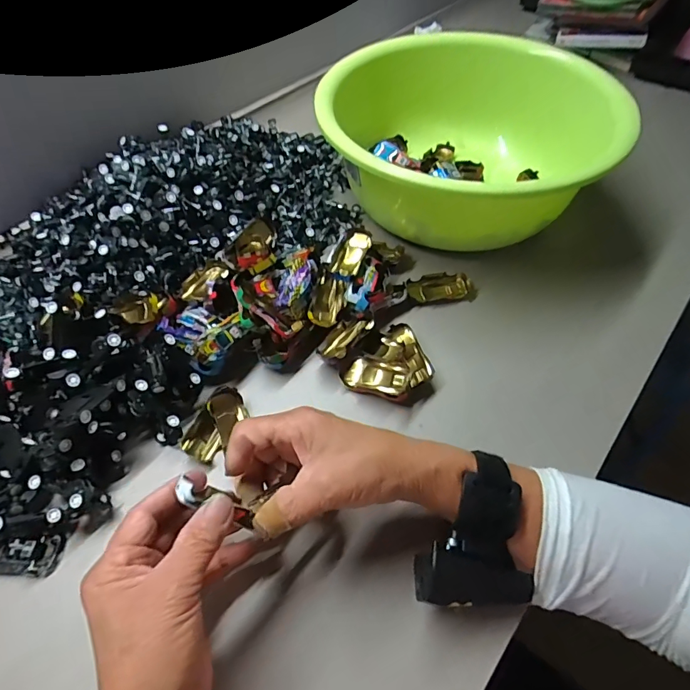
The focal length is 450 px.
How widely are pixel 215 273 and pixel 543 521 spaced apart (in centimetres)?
36.5

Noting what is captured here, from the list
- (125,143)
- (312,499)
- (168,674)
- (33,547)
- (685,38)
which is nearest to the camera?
(168,674)

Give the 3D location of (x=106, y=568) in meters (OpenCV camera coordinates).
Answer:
(-0.128, 0.119, 0.240)

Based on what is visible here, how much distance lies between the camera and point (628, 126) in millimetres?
451

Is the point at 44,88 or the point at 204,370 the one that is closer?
the point at 204,370

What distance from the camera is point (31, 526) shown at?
12.74 inches

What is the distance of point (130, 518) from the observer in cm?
26.2

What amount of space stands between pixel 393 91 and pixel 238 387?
42.9 centimetres

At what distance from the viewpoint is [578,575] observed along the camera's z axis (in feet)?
0.897

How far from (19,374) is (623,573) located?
42.9 centimetres

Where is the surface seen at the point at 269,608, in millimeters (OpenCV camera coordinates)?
(-51, 179, 304)

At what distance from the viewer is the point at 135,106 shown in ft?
1.918

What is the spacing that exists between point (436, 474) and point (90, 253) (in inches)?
14.68

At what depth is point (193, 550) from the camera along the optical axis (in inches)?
9.54

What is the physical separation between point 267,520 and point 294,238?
0.317 m

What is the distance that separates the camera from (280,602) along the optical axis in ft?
1.008

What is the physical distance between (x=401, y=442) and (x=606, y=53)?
0.882 metres

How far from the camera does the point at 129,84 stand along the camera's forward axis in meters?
0.571

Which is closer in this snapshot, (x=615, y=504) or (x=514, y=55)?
(x=615, y=504)

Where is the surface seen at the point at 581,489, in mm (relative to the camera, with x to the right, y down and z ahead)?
(155, 95, 294)

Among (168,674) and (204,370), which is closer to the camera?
(168,674)

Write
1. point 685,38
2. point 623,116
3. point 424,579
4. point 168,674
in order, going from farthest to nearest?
point 685,38 → point 623,116 → point 424,579 → point 168,674

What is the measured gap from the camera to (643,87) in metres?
0.775
